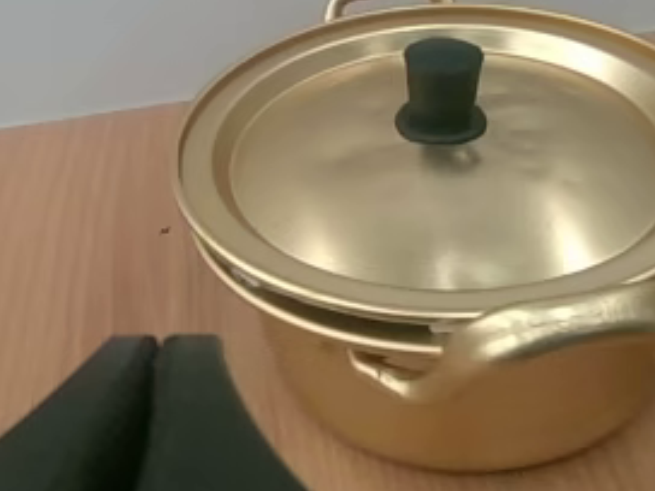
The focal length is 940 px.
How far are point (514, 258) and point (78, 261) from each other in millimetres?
207

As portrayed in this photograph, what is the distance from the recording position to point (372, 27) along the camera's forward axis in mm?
348

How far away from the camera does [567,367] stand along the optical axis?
238 millimetres

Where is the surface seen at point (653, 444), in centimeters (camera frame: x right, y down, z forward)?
(9.5, 5.8, 28.6)

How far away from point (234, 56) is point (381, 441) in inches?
10.52

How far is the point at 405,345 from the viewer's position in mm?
230

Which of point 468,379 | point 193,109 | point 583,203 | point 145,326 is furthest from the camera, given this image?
point 145,326

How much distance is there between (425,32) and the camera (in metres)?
0.346

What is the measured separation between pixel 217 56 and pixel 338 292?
27.4 cm

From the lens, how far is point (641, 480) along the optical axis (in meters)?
0.276

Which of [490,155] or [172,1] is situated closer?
[490,155]

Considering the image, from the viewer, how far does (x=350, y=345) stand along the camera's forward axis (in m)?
0.235

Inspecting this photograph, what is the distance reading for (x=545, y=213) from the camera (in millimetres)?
256

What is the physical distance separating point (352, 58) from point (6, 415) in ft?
0.577

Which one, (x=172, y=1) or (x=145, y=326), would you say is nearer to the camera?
(x=145, y=326)

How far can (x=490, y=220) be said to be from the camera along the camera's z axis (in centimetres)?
25.5

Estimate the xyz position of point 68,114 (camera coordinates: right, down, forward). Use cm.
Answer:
(-13.9, -7.0, 49.0)

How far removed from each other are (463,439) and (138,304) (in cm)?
15.1

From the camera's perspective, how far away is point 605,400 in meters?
0.261

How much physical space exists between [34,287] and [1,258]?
0.098 feet

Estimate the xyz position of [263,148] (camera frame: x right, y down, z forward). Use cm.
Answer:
(-2.1, -3.2, 30.3)

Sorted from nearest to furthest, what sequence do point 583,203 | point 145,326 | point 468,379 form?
point 468,379
point 583,203
point 145,326

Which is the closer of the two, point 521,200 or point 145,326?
point 521,200
